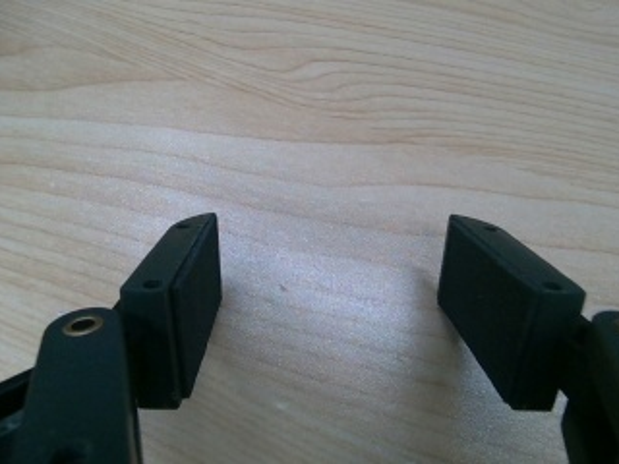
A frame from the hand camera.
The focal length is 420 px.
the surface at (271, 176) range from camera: 4.9 inches
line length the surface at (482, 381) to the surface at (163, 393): 2.8 inches
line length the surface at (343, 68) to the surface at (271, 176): 2.1 inches
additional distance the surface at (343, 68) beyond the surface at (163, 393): 3.2 inches
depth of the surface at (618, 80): 5.8 inches
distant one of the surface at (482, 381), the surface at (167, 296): the surface at (482, 381)
